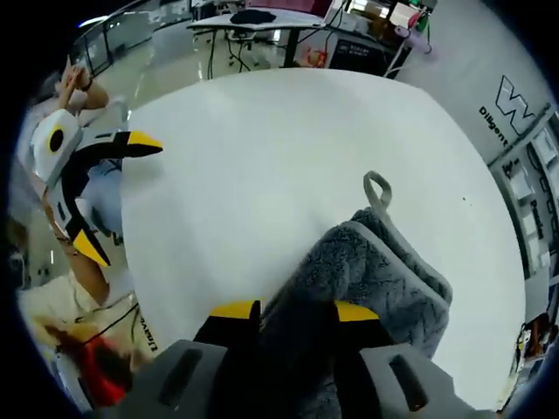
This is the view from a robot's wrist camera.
Is the grey towel seen at (384, 279) more distant from the camera than 51 mm?
=> yes
which is deeper pixel (171, 166) or pixel (392, 112)
=> pixel (392, 112)
quick q: pixel (272, 65) farther from cam than pixel (324, 99)?
=> yes
Is pixel (162, 172) in excess of 400 mm from the lens?
=> no
From where the camera stands, is pixel (389, 122) or pixel (311, 303) closer?
=> pixel (311, 303)
how far apart pixel (389, 122) and the grey towel seen at (384, 279)
[millimetres]
=> 358
